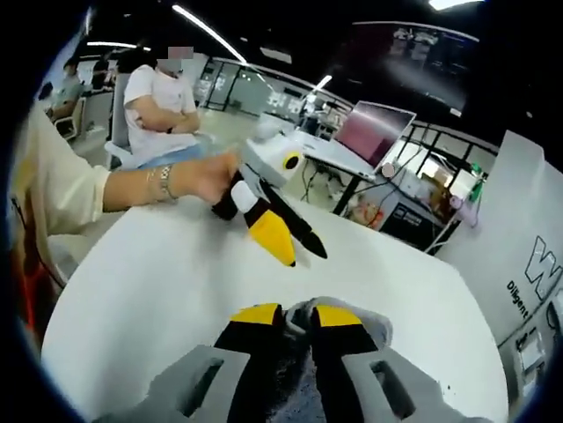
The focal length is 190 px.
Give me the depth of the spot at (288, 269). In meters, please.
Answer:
Its depth is about 0.27 meters.
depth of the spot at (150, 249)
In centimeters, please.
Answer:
Its depth is about 19 centimeters.
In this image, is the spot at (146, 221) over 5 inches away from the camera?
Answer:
Yes.
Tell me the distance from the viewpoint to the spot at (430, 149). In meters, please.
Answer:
About 3.19 meters.
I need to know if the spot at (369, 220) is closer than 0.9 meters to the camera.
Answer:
No.
